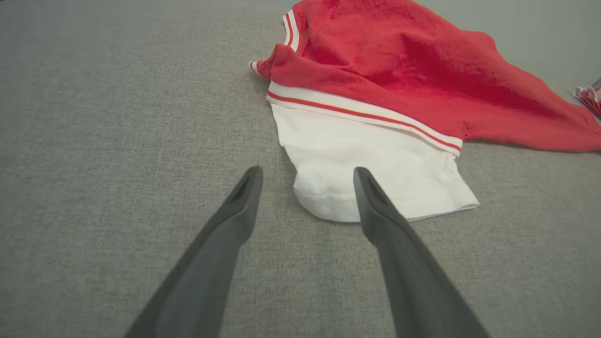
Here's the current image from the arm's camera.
Estimate the distance from the camera to the spot at (x=162, y=89). [inches] No need to be exact.
Answer:
7
distance from camera to the spot at (x=168, y=159), in inches? No need to be exact.
Answer:
6
Out of the spot at (x=69, y=165) and the spot at (x=438, y=281), which one is the farther away?
Answer:
spot at (x=69, y=165)
Estimate depth: the spot at (x=212, y=165). [inches] No need to be exact.
Answer:
6
